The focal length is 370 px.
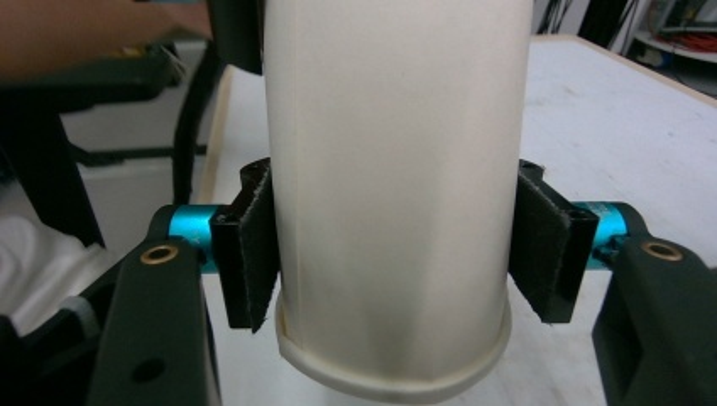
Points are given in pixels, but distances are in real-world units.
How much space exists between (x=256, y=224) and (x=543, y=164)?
284 millimetres

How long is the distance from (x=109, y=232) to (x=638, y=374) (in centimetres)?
128.1

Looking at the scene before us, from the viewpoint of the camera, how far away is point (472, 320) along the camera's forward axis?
8.2 centimetres

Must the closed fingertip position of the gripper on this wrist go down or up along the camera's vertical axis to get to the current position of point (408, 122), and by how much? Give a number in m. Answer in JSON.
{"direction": "up", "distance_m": 0.021}

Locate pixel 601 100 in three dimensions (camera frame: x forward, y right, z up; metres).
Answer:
(0.399, 0.266, 0.111)

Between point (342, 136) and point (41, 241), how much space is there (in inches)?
12.17

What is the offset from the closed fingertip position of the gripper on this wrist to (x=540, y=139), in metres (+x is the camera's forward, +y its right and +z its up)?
(0.222, 0.157, 0.064)

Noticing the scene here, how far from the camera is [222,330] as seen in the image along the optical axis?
18.7cm

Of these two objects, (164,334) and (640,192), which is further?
(640,192)

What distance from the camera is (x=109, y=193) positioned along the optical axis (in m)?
1.205

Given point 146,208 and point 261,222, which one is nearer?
point 261,222

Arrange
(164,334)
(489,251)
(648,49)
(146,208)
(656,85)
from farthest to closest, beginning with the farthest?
(648,49), (146,208), (656,85), (489,251), (164,334)

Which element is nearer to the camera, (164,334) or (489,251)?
(164,334)

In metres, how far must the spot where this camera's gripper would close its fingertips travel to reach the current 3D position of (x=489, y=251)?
0.038

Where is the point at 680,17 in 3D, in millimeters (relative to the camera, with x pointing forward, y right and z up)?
(2434, 2143, 1227)

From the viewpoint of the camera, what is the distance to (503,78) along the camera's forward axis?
0.070 m

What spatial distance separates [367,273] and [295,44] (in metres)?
0.046

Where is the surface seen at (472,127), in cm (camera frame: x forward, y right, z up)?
(6.9, 2.2, 1.4)

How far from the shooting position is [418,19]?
2.42 inches

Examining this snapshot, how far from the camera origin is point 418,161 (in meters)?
0.069

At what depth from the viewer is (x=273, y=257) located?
0.091m

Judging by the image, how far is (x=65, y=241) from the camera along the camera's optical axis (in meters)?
0.287

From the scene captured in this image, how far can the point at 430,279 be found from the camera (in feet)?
0.247

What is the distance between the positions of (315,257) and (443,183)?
31 millimetres

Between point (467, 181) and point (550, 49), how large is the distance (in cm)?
56.7

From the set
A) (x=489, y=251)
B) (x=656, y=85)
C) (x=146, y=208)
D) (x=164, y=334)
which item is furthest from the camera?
(x=146, y=208)

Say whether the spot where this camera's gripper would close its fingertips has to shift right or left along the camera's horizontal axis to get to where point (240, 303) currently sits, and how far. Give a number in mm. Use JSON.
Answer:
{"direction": "left", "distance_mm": 35}
